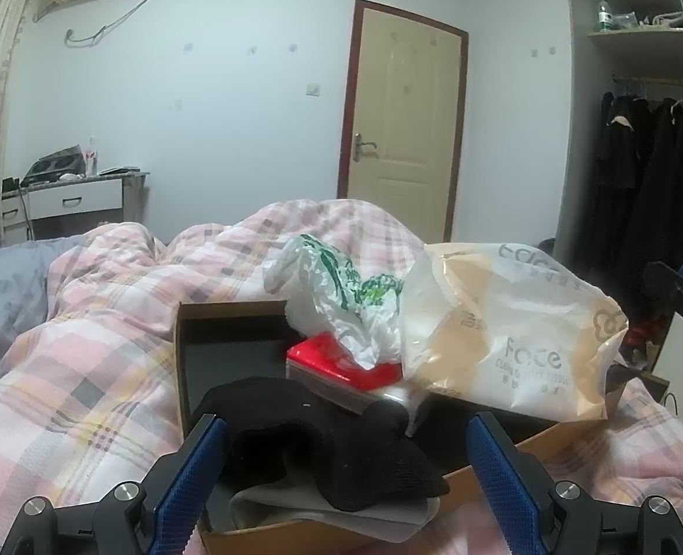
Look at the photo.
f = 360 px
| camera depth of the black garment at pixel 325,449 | 4.4 inches. |
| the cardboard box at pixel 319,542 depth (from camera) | 4.1 inches. |
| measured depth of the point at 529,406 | 6.4 inches. |
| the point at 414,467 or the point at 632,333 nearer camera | The point at 414,467. |
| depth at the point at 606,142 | 36.3 inches. |
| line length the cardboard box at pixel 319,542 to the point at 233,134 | 86.3 inches. |
